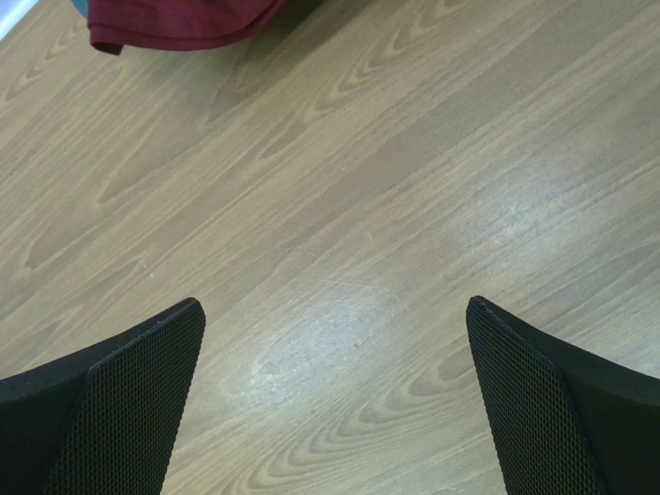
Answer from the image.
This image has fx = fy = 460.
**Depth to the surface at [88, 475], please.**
88 mm

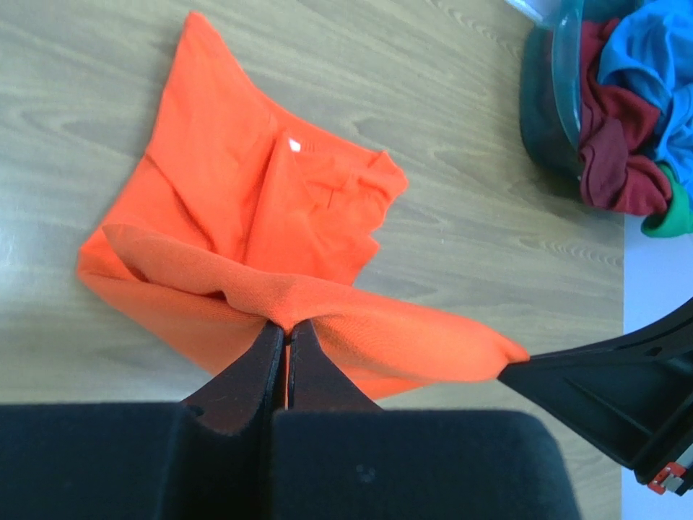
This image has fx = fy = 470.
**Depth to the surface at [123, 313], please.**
307 mm

